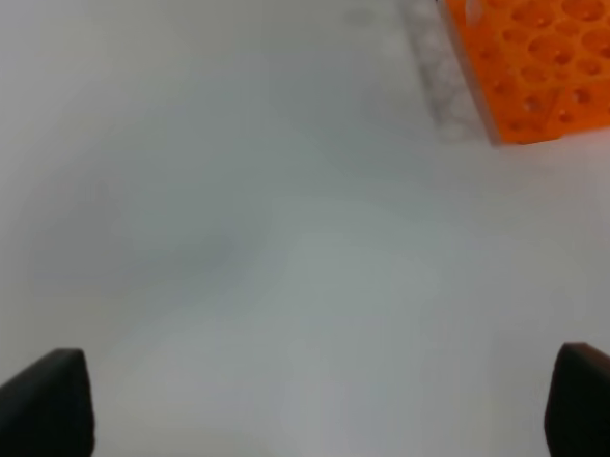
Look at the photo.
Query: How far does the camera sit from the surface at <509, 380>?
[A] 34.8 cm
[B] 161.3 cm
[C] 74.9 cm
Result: A
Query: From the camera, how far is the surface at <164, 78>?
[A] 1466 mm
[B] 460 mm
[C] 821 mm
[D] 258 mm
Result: B
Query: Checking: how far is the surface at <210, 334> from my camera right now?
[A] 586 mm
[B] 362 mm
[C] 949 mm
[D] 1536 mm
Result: B
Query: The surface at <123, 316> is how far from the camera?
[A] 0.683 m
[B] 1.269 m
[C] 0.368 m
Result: C
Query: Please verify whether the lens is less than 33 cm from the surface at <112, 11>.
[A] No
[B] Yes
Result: A
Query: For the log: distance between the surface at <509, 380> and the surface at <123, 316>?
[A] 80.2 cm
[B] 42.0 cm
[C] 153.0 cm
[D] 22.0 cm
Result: D
